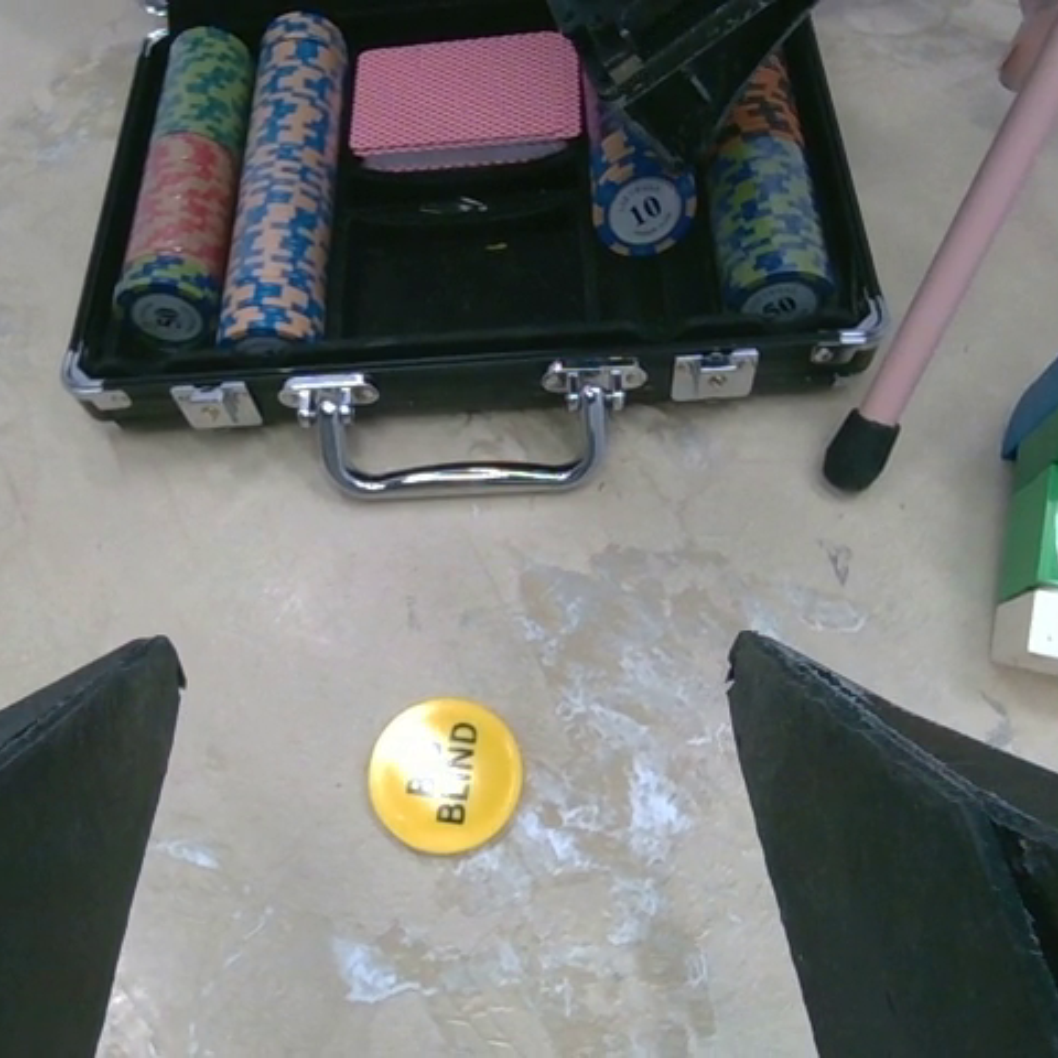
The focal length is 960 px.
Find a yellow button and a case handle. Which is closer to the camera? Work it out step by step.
Yellow button: pixel (448, 761), depth ≈ 30.9 cm
Case handle: pixel (325, 397), depth ≈ 34.3 cm
Depths: 30.9 < 34.3
Closer to the camera: yellow button
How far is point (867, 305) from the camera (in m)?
0.33
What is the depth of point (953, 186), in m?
0.40
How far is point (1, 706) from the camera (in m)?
0.34
